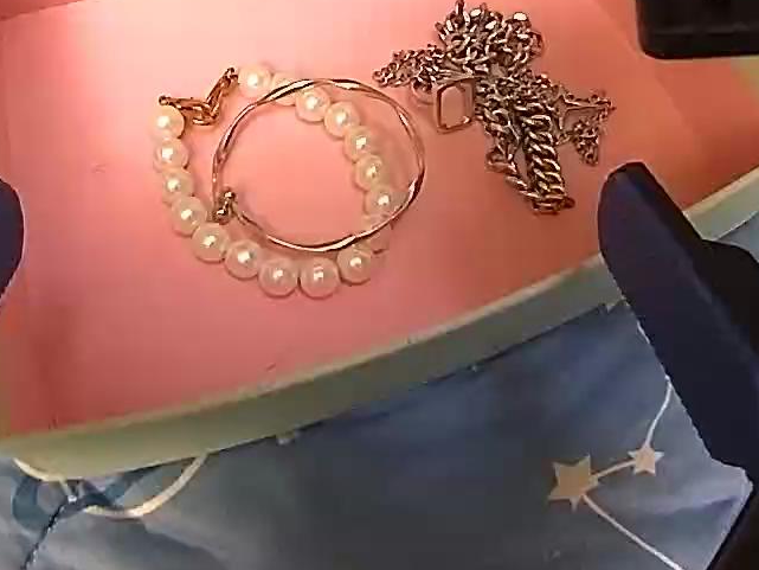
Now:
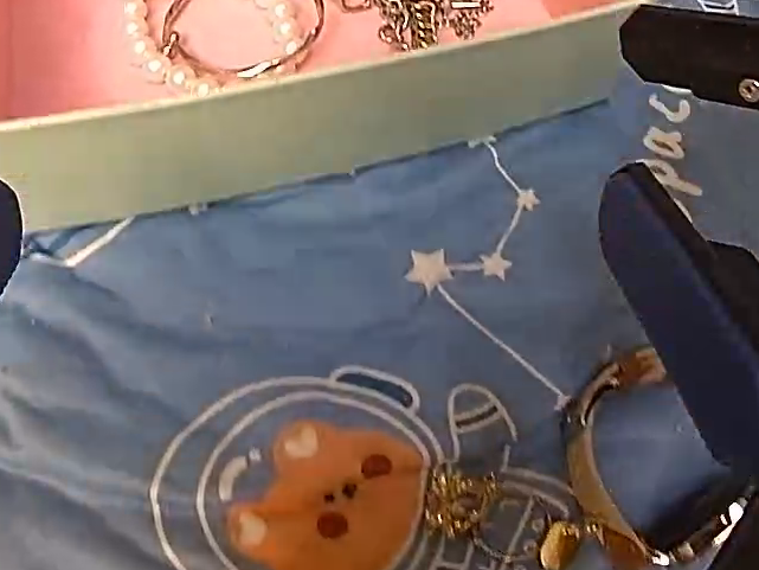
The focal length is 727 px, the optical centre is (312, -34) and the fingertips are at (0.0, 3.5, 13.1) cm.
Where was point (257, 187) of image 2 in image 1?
[358, 402]
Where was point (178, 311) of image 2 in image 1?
[278, 567]
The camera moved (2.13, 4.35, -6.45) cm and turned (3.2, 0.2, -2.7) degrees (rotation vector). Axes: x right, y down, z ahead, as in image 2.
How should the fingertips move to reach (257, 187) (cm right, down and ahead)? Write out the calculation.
Same point in image 1: (358, 402)
Lens distortion: too large to triangulate
Depth by eye ≈ 20.0 cm
Right of the camera ≈ -1.6 cm
Down from the camera ≈ 6.3 cm
From the fingertips = (right, down, depth) - fingertips = (-1.6, 6.3, 20.0) - (0.0, 3.5, 13.1) = (-1.6, 2.8, 6.9) cm
Between the fingers? no
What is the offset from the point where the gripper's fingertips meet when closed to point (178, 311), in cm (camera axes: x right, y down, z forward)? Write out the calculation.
Same point in image 1: (278, 567)
Lens distortion: too large to triangulate
Depth by eye ≈ 17.1 cm
Right of the camera ≈ -3.5 cm
Down from the camera ≈ 8.9 cm
From the fingertips = (right, down, depth) - fingertips = (-3.5, 8.9, 17.1) - (0.0, 3.5, 13.1) = (-3.5, 5.4, 4.0) cm
Between the fingers? no
